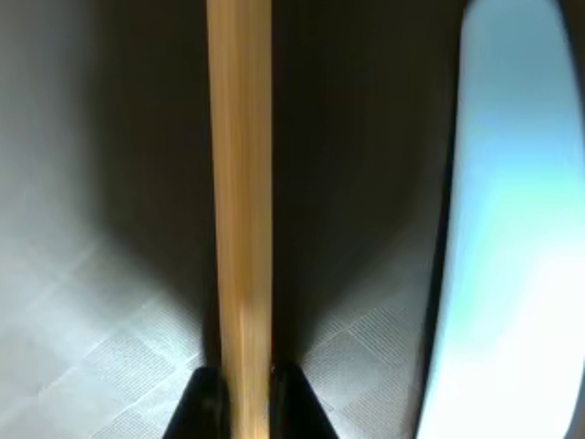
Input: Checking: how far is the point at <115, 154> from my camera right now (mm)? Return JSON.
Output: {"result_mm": 82}
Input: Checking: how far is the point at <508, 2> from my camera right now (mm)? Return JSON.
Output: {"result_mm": 73}
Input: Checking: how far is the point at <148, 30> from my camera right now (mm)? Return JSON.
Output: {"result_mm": 75}
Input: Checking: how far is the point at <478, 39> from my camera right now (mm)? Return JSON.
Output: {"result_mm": 75}
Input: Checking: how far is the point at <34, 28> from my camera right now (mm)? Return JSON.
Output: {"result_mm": 74}
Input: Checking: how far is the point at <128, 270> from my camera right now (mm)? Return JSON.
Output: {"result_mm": 91}
